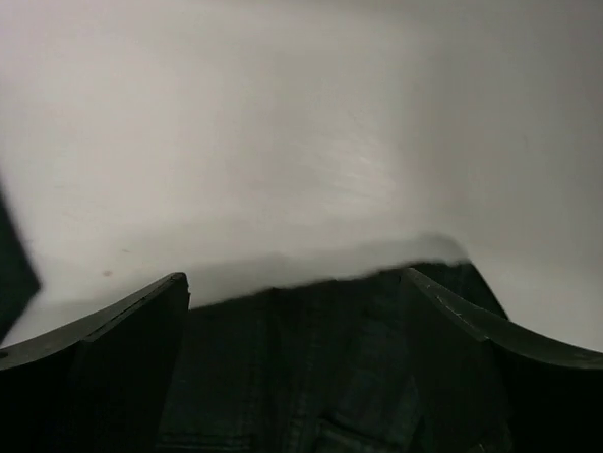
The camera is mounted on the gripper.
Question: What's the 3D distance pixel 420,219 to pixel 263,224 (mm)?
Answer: I get 115 millimetres.

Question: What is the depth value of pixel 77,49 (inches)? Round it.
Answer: Looks like 12 inches.

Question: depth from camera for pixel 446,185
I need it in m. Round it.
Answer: I'd say 0.29 metres.

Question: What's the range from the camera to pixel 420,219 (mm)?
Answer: It's roughly 289 millimetres from the lens.

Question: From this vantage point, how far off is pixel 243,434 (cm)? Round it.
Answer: Roughly 25 centimetres from the viewpoint.

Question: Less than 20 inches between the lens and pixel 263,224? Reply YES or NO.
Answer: YES

